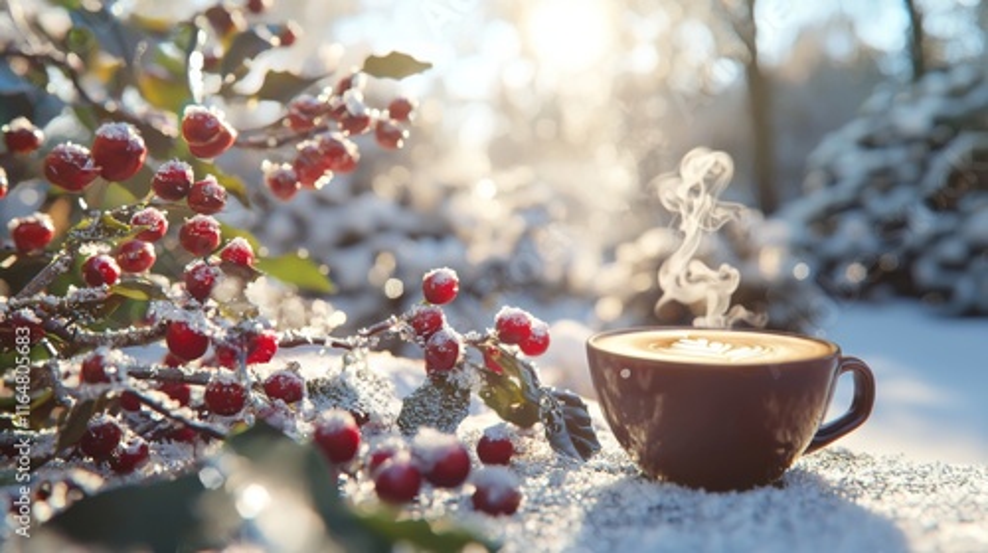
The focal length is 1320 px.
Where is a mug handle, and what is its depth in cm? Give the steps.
Position in the image: (856, 403)
Endpoints: (807, 453), (866, 366)
Span in pixels = sqrt((866 - 807)^2 + (453 - 366)^2) = 105 px
Actual span ≈ 4.4 cm
Distance from the camera = focal length * actual span / span in pixels = 1320 * 4.4 / 105 = 55.3 cm
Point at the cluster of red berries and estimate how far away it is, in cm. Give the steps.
Position in the image: (421, 463)
Endpoints: (313, 439), (516, 484)
Span in pixels = sqrt((516 - 313)^2 + (484 - 439)^2) = 208 px
Actual span ≈ 7.3 cm
Distance from the camera = focal length * actual span / span in pixels = 1320 * 7.3 / 208 = 46.3 cm
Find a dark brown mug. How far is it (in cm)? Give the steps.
Position in the image: (722, 401)
Endpoints: (597, 395), (872, 405)
Span in pixels = sqrt((872 - 597)^2 + (405 - 395)^2) = 275 px
Actual span ≈ 10.6 cm
Distance from the camera = focal length * actual span / span in pixels = 1320 * 10.6 / 275 = 50.9 cm
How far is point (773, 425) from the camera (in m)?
0.50
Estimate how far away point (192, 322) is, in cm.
49.1
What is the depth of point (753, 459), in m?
0.51
